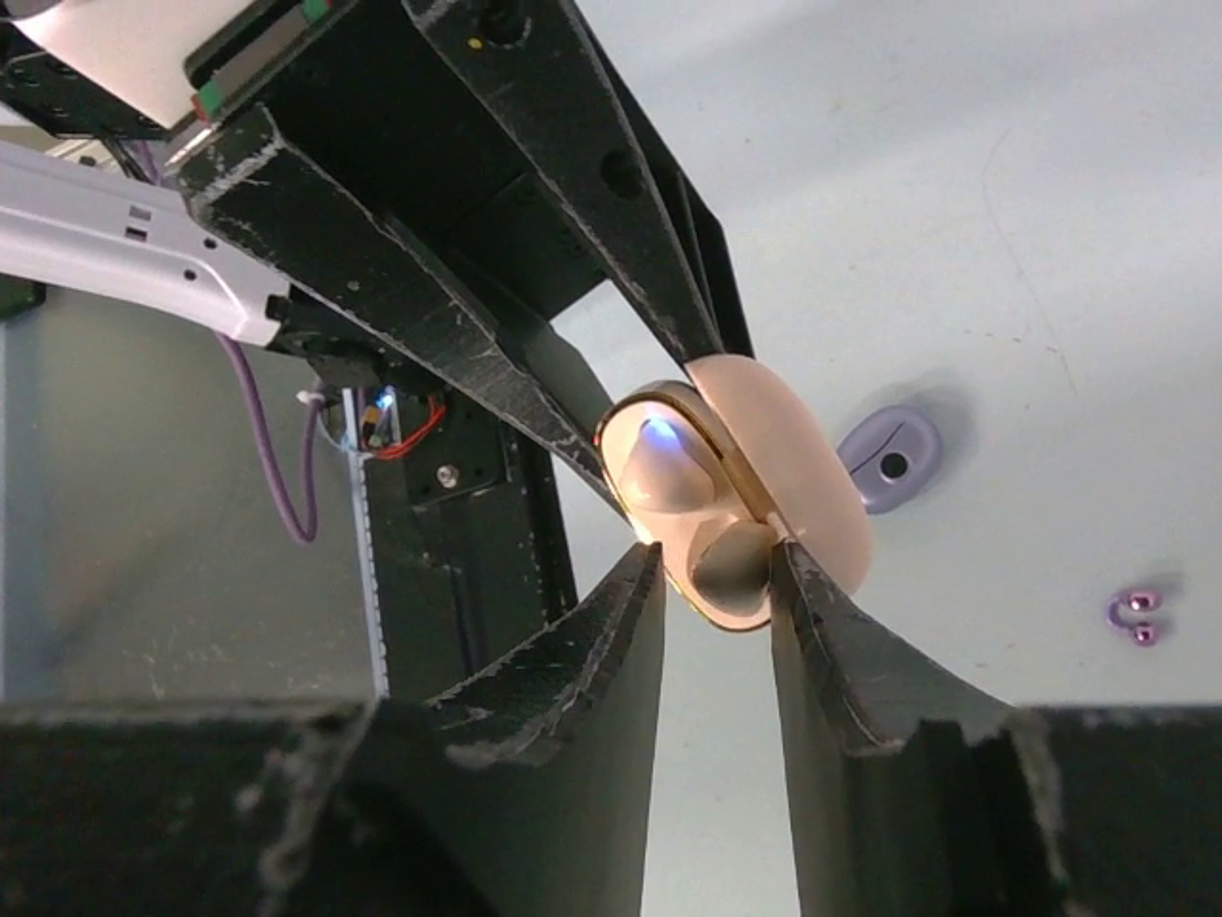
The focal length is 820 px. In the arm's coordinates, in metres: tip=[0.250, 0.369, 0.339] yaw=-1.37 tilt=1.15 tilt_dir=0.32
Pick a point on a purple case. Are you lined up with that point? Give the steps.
Purple case: pixel (890, 449)
Spot straight below the gripper: (721, 557)
Error right in the image: about 0.014 m
Error up in the image: about 0.095 m
Image right, in the arm's axes = (cos(yaw), sin(yaw)) = (cos(-1.37), sin(-1.37)) = (0.199, -0.980)
Image up, in the arm's axes = (-sin(yaw), cos(yaw)) = (0.980, 0.199)
Move = error right * image right + error up * image up = 0.014 * (0.199, -0.980) + 0.095 * (0.980, 0.199) = (0.096, 0.005) m
Goal = tip + move = (0.250, 0.369) + (0.096, 0.005) = (0.346, 0.374) m
Length of the move = sqrt(0.096^2 + 0.005^2) = 0.096 m
Lined up (within 0.02 m)? 0.096 >= 0.02, so no
